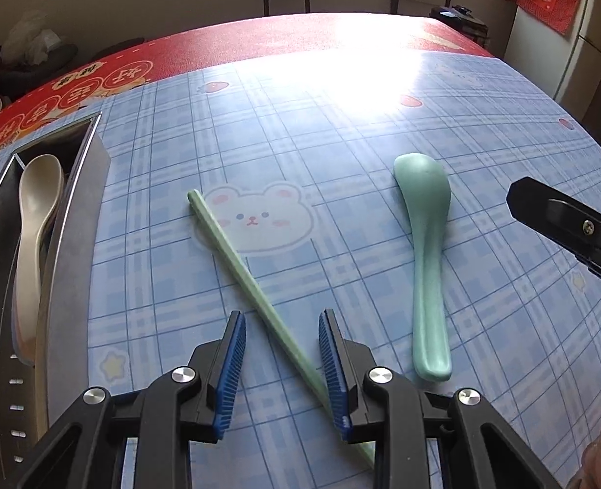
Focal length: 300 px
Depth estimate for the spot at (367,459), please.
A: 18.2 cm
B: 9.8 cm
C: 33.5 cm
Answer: B: 9.8 cm
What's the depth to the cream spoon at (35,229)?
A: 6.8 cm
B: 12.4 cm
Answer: B: 12.4 cm
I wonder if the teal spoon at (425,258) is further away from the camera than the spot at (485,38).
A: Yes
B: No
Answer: B: No
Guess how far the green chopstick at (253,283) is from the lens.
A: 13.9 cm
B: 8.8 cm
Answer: A: 13.9 cm
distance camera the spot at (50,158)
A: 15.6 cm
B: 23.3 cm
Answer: A: 15.6 cm
